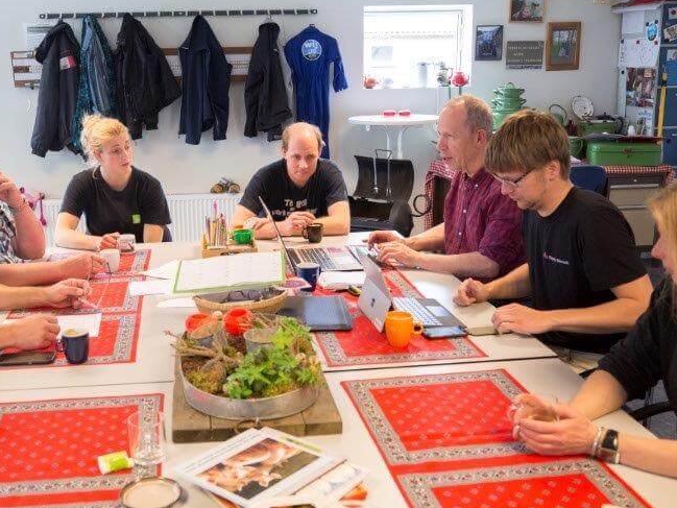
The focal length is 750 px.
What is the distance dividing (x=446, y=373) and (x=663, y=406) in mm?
537

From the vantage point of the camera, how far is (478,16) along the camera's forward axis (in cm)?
628

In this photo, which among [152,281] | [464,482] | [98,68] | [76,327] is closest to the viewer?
[464,482]

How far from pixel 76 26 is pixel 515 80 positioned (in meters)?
3.60

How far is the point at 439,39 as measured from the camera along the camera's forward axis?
6.50 meters

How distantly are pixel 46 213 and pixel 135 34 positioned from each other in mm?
1569

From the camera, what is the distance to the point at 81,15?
18.7ft

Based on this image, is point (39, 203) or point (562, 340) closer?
point (562, 340)

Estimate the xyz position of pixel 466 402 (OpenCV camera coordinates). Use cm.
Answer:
(29, 34, 174)

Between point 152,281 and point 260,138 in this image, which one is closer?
point 152,281

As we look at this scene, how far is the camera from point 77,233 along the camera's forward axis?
137 inches

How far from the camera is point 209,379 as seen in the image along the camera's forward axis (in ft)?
5.51

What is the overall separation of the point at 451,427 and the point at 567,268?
90cm

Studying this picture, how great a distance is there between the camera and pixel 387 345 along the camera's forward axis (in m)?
2.11

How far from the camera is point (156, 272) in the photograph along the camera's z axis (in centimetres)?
293

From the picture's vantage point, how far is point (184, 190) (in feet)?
20.1

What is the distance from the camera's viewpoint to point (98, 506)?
132cm

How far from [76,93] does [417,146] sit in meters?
2.79

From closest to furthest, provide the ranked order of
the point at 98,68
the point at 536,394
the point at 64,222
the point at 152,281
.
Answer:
the point at 536,394 < the point at 152,281 < the point at 64,222 < the point at 98,68

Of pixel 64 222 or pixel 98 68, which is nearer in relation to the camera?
pixel 64 222

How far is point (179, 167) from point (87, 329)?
4067mm

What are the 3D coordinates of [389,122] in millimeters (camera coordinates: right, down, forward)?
(391, -1017, 5871)

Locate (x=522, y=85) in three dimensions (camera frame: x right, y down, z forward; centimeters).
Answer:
(154, -142, 646)
